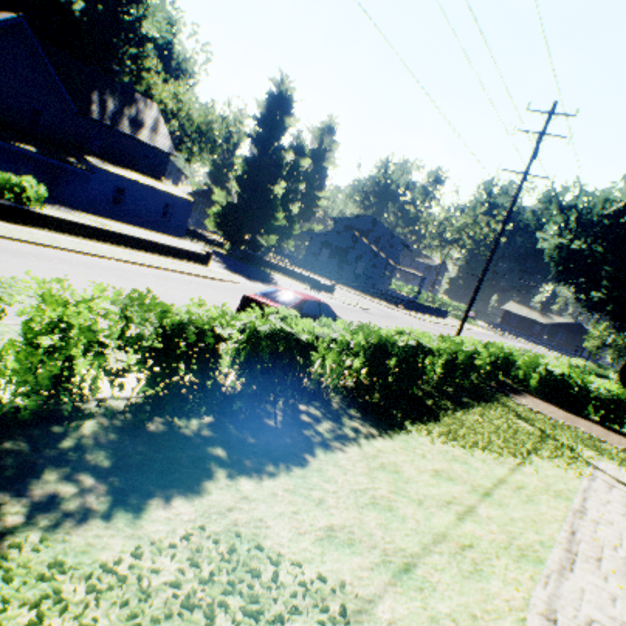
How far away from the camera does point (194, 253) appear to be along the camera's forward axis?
28.1 metres

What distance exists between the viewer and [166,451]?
652 cm

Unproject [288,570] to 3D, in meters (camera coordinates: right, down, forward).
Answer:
(-0.25, 2.66, 4.93)

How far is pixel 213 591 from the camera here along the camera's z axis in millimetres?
4232

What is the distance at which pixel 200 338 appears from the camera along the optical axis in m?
6.86

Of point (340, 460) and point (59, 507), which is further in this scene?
point (340, 460)

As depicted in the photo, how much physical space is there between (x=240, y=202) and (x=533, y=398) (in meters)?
31.0

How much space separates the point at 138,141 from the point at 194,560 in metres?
46.5

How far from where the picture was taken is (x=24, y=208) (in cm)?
2010

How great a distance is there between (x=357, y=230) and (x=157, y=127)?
111 feet

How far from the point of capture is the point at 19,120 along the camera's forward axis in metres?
37.0

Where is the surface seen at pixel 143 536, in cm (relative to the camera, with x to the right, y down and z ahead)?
(-168, 222, 472)

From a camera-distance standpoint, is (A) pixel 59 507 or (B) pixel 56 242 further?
(B) pixel 56 242

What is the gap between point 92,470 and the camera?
5.51m

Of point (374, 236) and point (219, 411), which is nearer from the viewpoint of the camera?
point (219, 411)

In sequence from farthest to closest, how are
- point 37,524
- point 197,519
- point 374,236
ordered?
point 374,236 > point 197,519 > point 37,524

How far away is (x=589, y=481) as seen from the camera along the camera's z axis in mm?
12640

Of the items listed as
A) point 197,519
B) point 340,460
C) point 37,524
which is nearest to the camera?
point 37,524

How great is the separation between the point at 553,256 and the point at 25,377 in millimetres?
41962

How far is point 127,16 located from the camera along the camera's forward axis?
177ft

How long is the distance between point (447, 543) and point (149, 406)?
4.81m

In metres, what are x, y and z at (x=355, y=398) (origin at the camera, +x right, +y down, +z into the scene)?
(1.06, 2.20, 12.39)

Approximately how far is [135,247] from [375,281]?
42.2 m
